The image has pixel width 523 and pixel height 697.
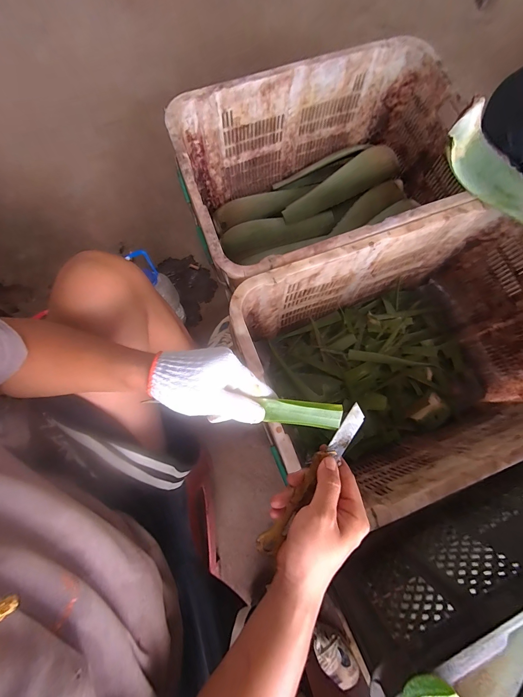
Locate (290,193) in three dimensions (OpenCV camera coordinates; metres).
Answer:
(0.093, -0.506, 0.976)

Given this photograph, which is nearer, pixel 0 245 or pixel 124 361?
pixel 124 361

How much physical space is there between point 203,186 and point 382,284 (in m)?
0.606

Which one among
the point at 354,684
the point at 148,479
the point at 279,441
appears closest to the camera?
the point at 148,479

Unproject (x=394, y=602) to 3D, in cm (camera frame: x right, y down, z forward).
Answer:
(17.7, 33.8, 39.8)

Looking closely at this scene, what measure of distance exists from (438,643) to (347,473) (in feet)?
0.629

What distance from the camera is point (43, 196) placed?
3.397 ft

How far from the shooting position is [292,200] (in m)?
0.974

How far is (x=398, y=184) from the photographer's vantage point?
0.938m

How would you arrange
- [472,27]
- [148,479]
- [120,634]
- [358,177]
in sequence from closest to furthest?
[120,634] → [148,479] → [358,177] → [472,27]

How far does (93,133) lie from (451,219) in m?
1.241

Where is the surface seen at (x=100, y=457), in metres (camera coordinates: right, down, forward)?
(-0.222, 0.150, 0.412)

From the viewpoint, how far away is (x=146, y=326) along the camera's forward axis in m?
0.471

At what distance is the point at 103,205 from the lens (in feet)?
3.462

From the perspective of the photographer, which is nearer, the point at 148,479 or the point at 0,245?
the point at 148,479

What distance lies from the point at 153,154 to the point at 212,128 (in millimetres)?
383

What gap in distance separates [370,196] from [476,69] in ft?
3.307

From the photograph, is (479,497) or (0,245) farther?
(0,245)

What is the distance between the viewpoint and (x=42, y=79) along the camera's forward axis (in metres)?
1.136

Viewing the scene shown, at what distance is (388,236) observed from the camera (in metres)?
0.611

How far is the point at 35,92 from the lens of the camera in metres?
1.130

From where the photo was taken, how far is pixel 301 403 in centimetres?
32.7

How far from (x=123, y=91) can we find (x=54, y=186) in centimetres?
45.4
